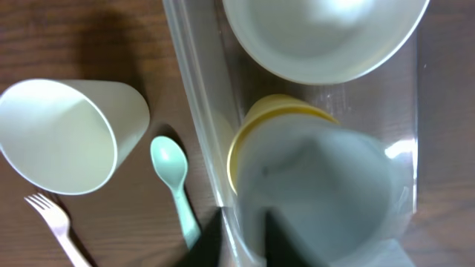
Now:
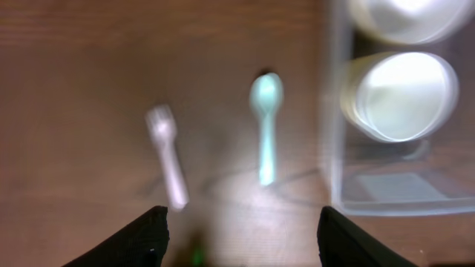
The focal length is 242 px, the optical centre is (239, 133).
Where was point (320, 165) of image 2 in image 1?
hidden
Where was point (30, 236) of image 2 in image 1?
out of view
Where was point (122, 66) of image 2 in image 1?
out of view
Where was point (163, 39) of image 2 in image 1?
hidden
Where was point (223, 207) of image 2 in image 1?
out of view
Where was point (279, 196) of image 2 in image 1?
out of view
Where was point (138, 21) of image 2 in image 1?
out of view
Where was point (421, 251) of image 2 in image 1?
out of view
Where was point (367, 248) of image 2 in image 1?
on the gripper
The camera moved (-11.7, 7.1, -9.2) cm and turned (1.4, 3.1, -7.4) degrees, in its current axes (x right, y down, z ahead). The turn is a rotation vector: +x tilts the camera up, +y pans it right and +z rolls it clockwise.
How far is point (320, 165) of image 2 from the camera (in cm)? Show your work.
In image 1: hidden, so can't triangulate
Estimated depth ≈ 35.4 cm
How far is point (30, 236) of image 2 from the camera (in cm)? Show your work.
In image 1: out of view, so can't triangulate
Estimated depth ≈ 40.1 cm
